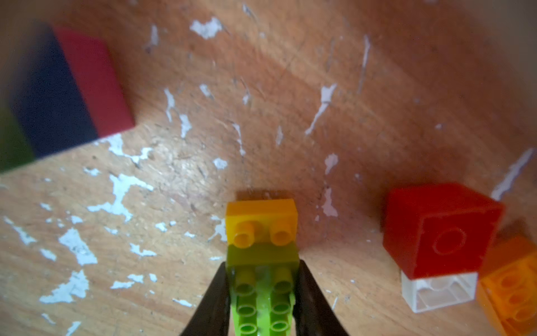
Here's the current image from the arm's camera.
(1) Work out how much the end effector should move sideways and vertically to point at the lime brick at pixel (263,302). Measure in centimeters.
Solution: 0.0 cm to the left and 0.6 cm down
(2) Teleop here — fingers closer to the yellow plate at pixel (261,215) or the red brick at pixel (441,229)?
Solution: The yellow plate
